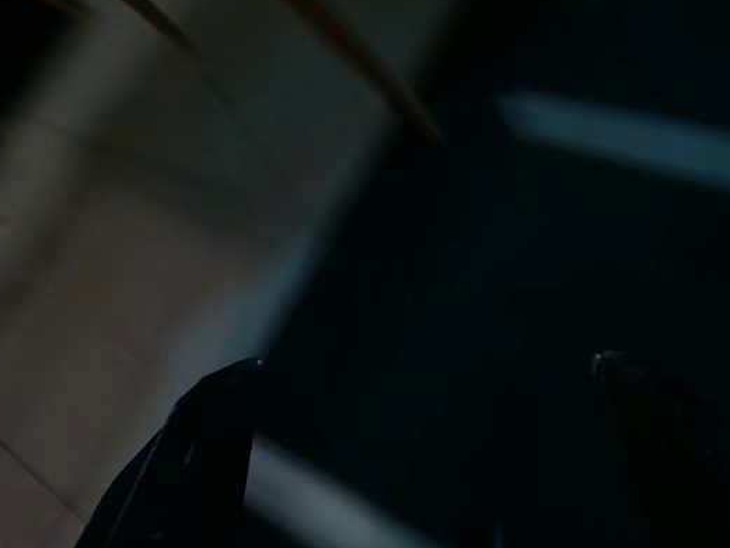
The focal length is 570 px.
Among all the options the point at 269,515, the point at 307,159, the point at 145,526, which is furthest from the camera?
the point at 307,159

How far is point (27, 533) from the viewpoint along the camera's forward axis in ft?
2.85

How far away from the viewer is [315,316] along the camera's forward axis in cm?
83.3

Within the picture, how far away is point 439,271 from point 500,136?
8.90 inches

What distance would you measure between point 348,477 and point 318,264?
0.31 metres

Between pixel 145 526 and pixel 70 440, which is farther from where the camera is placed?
pixel 70 440

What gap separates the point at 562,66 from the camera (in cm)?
84.1

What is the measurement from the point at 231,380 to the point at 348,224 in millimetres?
778

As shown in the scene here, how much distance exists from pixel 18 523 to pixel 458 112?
3.032ft

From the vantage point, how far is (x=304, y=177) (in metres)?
0.95

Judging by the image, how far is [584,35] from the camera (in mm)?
848

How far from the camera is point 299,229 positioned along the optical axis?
0.91 m

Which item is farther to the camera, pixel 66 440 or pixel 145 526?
pixel 66 440

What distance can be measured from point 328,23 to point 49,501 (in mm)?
805

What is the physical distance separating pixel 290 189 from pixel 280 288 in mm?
175

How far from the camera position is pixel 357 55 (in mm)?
714

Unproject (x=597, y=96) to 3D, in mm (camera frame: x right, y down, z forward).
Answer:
(336, -257, 805)

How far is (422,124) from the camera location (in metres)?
0.84

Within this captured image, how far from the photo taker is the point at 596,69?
0.82 m

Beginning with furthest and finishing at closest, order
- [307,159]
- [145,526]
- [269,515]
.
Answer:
[307,159], [269,515], [145,526]

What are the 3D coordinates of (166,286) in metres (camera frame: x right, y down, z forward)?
(-0.336, 0.021, 0.967)

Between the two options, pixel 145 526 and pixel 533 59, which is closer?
pixel 145 526

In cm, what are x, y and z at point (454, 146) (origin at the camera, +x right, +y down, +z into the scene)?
(13.6, -19.4, 85.5)
